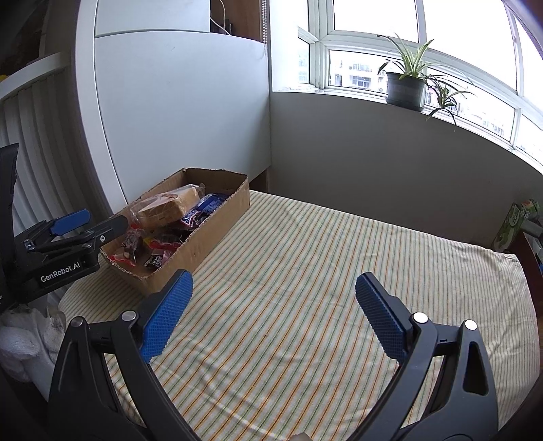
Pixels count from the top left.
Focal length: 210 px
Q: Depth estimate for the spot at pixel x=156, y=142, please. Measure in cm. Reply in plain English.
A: The estimated depth of the spot at pixel x=156, y=142 from the camera is 37.2 cm.
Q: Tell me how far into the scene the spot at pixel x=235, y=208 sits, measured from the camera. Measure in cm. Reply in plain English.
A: From where the picture was taken, the spot at pixel x=235, y=208 is about 33.6 cm away.
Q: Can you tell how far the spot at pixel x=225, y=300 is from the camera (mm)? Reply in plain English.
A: The spot at pixel x=225, y=300 appears at a camera distance of 235 mm.
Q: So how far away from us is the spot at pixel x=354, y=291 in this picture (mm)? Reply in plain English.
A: The distance between the lens and the spot at pixel x=354, y=291 is 240 mm.
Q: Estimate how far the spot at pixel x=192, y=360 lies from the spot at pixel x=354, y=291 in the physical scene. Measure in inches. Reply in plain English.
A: distance from the spot at pixel x=354, y=291 to the spot at pixel x=192, y=360 is roughly 8.2 in
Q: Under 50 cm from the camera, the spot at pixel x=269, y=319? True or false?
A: true
